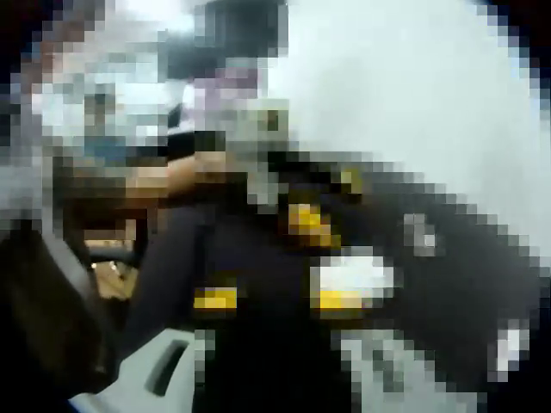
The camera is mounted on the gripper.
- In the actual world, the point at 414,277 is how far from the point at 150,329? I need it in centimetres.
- About 22 cm apart.
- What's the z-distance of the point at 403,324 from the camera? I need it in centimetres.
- Roughly 9 cm.
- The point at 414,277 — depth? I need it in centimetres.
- Somewhere near 13 cm.
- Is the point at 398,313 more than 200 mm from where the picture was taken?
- no
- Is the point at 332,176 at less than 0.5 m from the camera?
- yes
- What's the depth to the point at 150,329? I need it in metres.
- Maybe 0.08 m.
